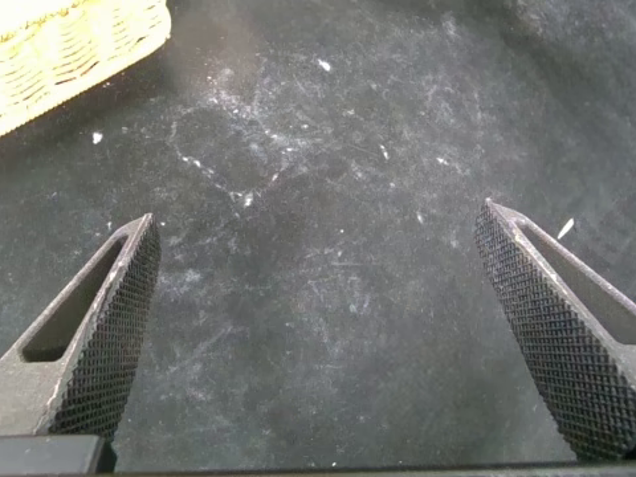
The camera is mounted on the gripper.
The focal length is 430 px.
(1) Using depth, how far is the surface at (259, 129) from the surface at (435, 190) in millimetres?
Solution: 124 millimeters
(2) What's the distance between the surface at (419, 110) and the surface at (614, 420) in millimetres?
Solution: 267 millimeters
(3) What is the depth value of the surface at (259, 129) in millimetres?
Solution: 265 millimeters
